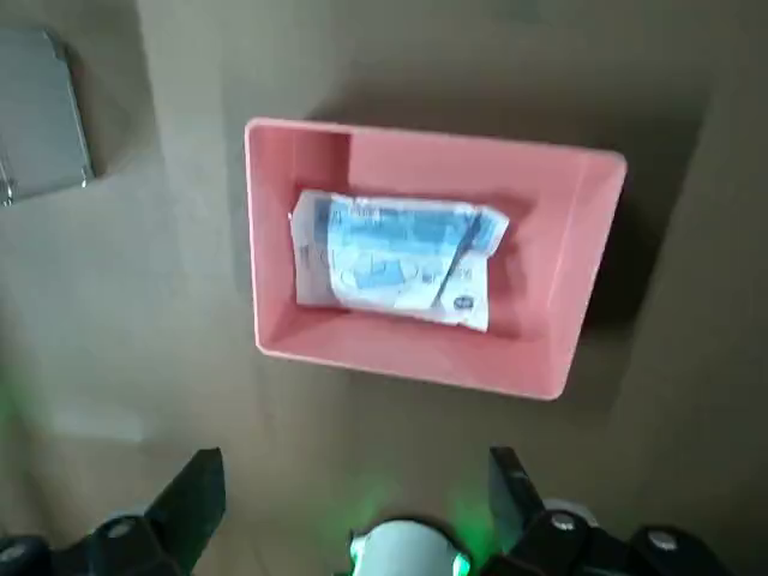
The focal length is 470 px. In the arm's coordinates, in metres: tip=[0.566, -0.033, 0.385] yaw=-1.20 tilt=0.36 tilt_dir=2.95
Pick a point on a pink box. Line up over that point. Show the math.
Pink box: pixel (558, 192)
Spot straight below the gripper: (449, 196)
Gap right in the image ≈ 0.111 m
Gap up in the image ≈ 0.007 m
Image right, in the arm's axes = (cos(yaw), sin(yaw)) = (cos(-1.20), sin(-1.20)) = (0.362, -0.932)
Image up, in the arm's axes = (-sin(yaw), cos(yaw)) = (0.932, 0.362)
Move = gap right × image right + gap up × image up = 0.111 × (0.362, -0.932) + 0.007 × (0.932, 0.362) = (0.047, -0.101) m
Target = tip + move = (0.566, -0.033) + (0.047, -0.101) = (0.613, -0.134) m
Length of the move = √(0.047² + (-0.101)²) = 0.111 m
Lined up before the move (within 0.02 m)? 0.111 ≥ 0.02, so no
